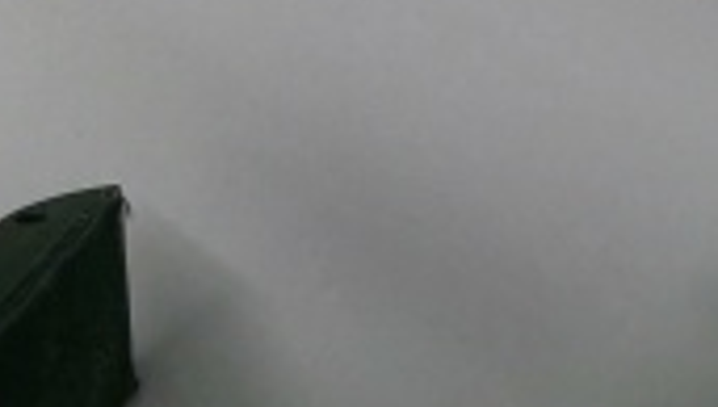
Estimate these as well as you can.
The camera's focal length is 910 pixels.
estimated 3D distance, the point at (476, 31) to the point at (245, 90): 0.03 metres
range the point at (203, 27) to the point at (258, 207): 0.03 metres
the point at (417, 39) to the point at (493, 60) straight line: 0.01 metres
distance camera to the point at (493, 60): 0.12 metres
